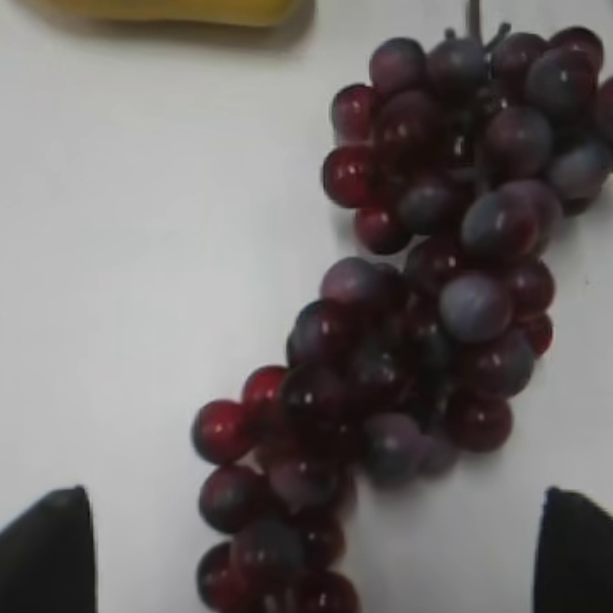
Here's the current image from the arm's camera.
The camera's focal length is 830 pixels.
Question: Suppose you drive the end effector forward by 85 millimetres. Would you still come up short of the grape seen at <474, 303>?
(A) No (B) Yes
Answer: (B) Yes

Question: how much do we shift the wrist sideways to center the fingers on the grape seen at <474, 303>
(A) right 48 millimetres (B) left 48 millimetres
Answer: (A) right 48 millimetres

